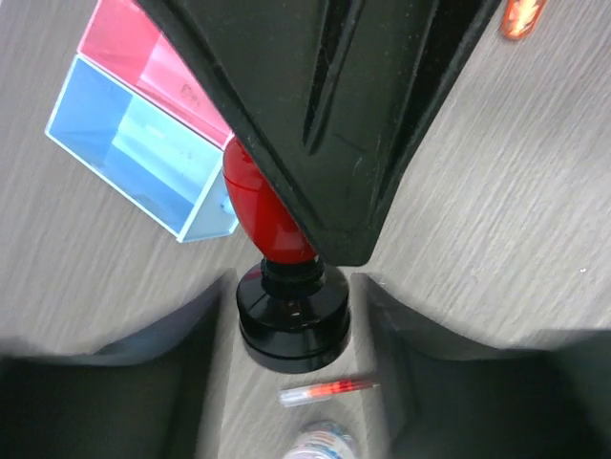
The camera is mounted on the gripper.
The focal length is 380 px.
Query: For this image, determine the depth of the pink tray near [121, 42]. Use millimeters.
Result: approx. 332mm
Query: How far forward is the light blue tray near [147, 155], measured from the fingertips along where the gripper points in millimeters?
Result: approx. 214mm
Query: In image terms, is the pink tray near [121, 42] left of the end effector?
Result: yes
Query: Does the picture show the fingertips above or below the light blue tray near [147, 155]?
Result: below
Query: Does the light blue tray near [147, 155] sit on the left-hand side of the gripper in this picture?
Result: yes
